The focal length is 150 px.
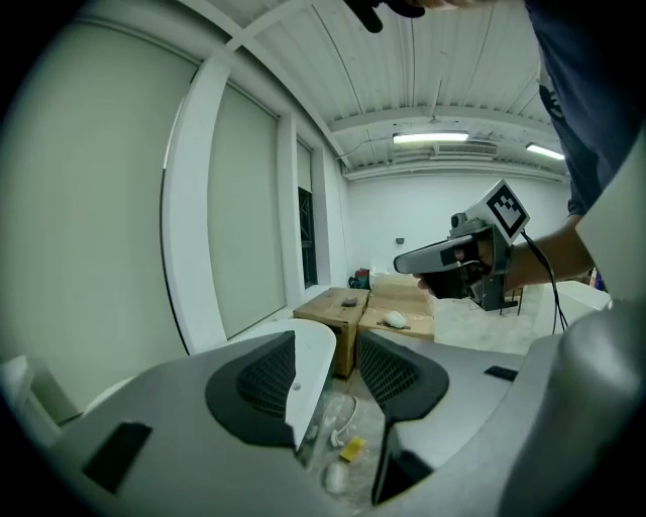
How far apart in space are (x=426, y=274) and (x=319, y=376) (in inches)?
22.93

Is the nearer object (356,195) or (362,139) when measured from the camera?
(362,139)

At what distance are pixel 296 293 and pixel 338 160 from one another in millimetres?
2734

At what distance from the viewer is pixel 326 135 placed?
6.170 feet

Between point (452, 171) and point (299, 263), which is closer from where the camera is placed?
point (299, 263)

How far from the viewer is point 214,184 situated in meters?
0.835

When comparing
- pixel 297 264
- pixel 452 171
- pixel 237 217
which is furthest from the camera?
pixel 452 171

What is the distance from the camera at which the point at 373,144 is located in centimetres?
241.0

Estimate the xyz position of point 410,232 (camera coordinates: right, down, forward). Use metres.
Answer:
(1.859, -0.559, 3.030)

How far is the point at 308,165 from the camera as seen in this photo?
204.0 centimetres

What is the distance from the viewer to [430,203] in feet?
9.178

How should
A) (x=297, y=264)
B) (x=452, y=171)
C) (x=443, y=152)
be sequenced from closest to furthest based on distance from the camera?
(x=297, y=264) < (x=443, y=152) < (x=452, y=171)

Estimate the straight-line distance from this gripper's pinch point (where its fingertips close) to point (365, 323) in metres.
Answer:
1.089

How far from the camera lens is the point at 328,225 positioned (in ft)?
7.181

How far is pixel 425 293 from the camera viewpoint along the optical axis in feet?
3.938

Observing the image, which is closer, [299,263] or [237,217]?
[237,217]

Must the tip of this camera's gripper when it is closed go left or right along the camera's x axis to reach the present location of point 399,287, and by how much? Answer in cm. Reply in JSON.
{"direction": "right", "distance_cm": 69.4}

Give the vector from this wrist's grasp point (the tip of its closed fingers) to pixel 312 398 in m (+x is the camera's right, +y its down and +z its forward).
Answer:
(-0.049, 0.422, 0.301)

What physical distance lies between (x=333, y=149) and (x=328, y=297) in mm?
2610

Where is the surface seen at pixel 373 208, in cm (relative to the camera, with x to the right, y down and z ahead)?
(111.1, -112.3, 324.2)

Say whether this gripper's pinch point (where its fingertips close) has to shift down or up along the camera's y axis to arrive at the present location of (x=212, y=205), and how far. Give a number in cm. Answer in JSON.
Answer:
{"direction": "up", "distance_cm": 40.1}

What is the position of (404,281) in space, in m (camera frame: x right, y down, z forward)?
(0.796, 0.226, 1.413)

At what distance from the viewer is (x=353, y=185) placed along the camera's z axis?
3.327m

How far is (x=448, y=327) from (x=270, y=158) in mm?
2734

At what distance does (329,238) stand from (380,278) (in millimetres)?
979

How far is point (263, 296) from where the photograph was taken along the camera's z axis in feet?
4.177

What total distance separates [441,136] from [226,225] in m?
2.828
